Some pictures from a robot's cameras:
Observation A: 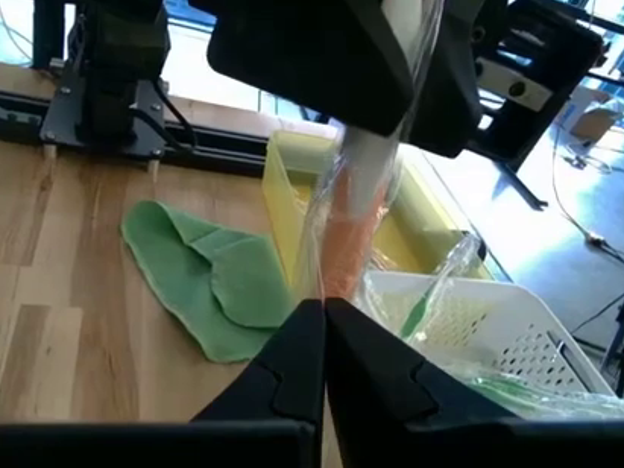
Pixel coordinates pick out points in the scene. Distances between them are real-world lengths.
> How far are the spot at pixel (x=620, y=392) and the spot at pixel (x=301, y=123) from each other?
Estimated: 57.9 inches.
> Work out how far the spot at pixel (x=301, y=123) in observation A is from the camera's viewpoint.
I'd estimate 29.0 inches.
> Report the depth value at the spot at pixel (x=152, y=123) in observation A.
About 21.3 inches.
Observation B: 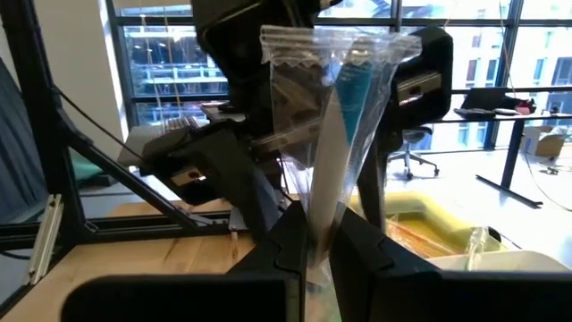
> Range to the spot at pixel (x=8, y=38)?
That's 17.5 inches.
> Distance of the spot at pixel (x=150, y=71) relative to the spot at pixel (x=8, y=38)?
Just about 127.2 inches.
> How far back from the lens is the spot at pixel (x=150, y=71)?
About 130.9 inches from the camera.
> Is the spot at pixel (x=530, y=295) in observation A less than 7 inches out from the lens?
no
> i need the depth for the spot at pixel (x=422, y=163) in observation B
Around 141.1 inches.
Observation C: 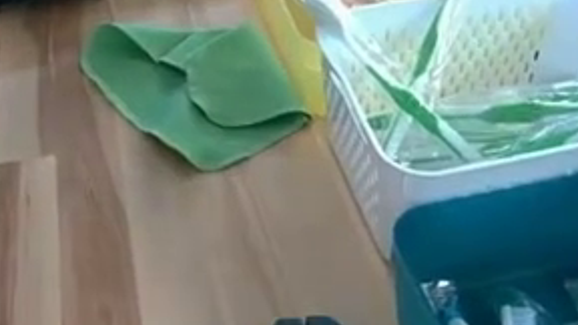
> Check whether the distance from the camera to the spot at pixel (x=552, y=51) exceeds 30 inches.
no
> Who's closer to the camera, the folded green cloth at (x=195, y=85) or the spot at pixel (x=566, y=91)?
The spot at pixel (x=566, y=91) is closest.
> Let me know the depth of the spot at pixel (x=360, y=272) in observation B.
Approximately 2.5 inches.
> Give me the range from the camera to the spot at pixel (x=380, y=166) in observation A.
That's 4.6 inches.
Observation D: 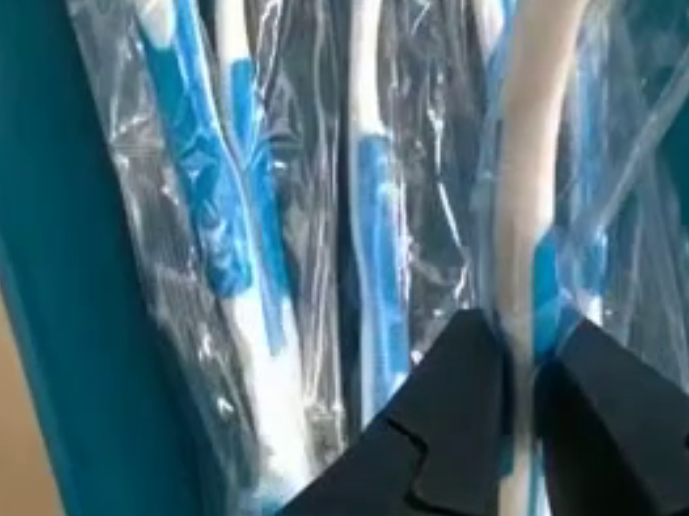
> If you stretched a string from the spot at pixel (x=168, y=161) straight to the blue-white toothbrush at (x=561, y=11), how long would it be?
Close to 3.9 inches.
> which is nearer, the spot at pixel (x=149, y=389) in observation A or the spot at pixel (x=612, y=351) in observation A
The spot at pixel (x=149, y=389) in observation A, it seems.
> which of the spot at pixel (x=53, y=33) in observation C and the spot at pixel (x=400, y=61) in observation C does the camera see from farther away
It's the spot at pixel (x=53, y=33) in observation C.
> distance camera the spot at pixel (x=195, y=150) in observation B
6.0 inches from the camera.
